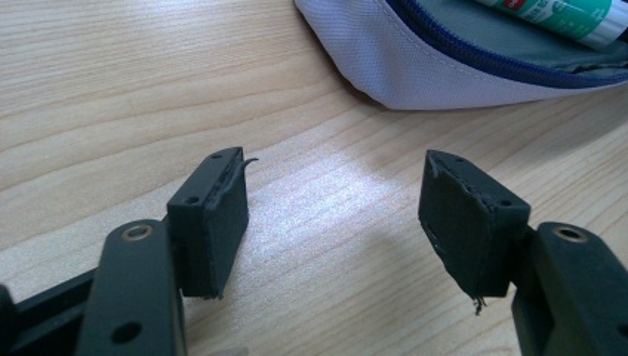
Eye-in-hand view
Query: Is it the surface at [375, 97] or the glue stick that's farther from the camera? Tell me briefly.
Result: The glue stick, I'd say.
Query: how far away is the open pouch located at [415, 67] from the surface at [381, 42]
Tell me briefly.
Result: My estimate is 1.5 centimetres.
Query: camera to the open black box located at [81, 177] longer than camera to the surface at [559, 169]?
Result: There isn't an open black box in this view.
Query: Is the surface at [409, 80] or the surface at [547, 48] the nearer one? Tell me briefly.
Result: Looks like the surface at [409, 80].
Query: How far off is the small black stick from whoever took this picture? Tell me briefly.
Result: I can't answer that: there isn't a small black stick in the photo.
